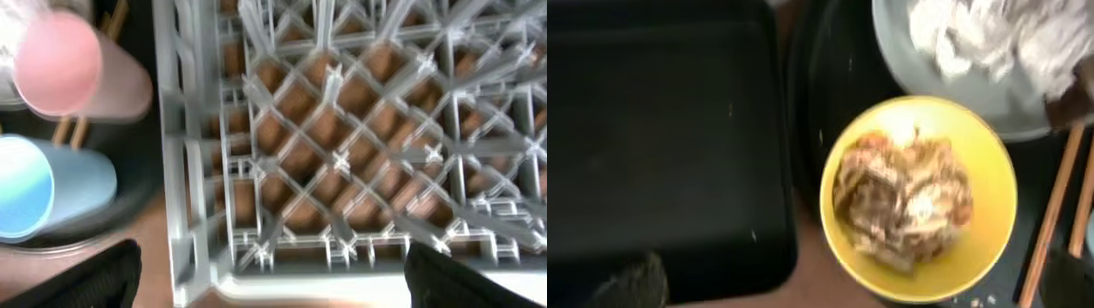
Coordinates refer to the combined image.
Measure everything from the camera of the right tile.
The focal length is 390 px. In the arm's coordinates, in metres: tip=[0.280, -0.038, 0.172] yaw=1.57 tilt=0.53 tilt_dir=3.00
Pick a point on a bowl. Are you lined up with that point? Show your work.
Bowl: pixel (918, 200)
Spot straight below the gripper: (834, 205)
Offset right in the image: about 0.055 m
Offset up in the image: about 0.004 m
Image right, in the arm's axes = (cos(yaw), sin(yaw)) = (cos(1.57), sin(1.57)) = (0.001, 1.000)
Image up, in the arm's axes = (-sin(yaw), cos(yaw)) = (-1.000, 0.001)
Move = offset right * image right + offset up * image up = 0.055 * (0.001, 1.000) + 0.004 * (-1.000, 0.001) = (-0.004, 0.055) m
New position = tip + move = (0.280, -0.038) + (-0.004, 0.055) = (0.276, 0.017) m
Distance to move = sqrt((-0.004)^2 + 0.055^2) = 0.055 m
Lined up (within 0.02 m)? 0.055 >= 0.02, so no
